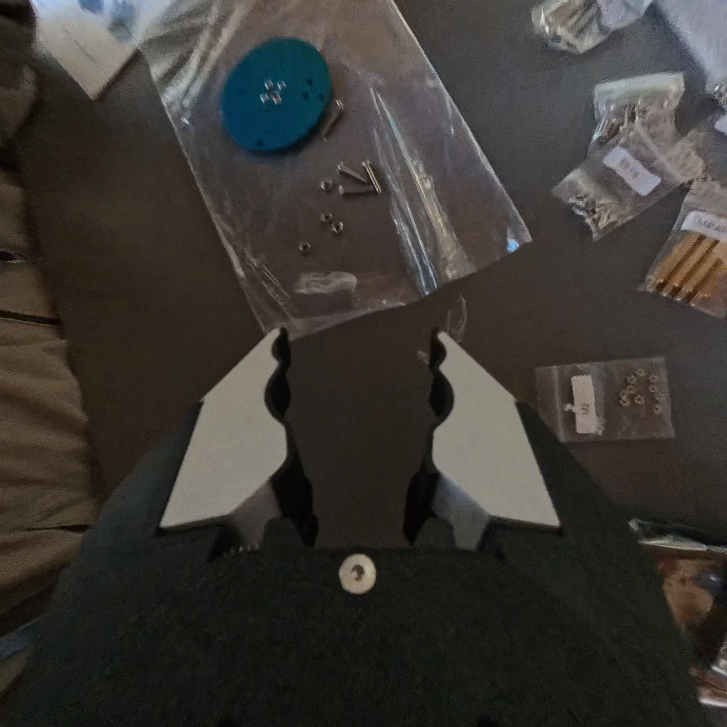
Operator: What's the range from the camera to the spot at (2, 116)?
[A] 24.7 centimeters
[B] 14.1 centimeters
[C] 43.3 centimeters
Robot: [A] 24.7 centimeters
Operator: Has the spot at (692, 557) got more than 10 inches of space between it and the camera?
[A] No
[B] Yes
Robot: [A] No
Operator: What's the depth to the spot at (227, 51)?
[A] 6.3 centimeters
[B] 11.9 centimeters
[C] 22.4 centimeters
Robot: [C] 22.4 centimeters
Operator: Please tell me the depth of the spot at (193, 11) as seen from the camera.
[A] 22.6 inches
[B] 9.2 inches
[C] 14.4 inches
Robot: [B] 9.2 inches
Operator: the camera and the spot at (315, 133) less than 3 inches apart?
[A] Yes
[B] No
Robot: [B] No
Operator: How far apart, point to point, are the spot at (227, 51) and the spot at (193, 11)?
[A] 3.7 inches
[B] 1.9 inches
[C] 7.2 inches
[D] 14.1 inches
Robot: [B] 1.9 inches
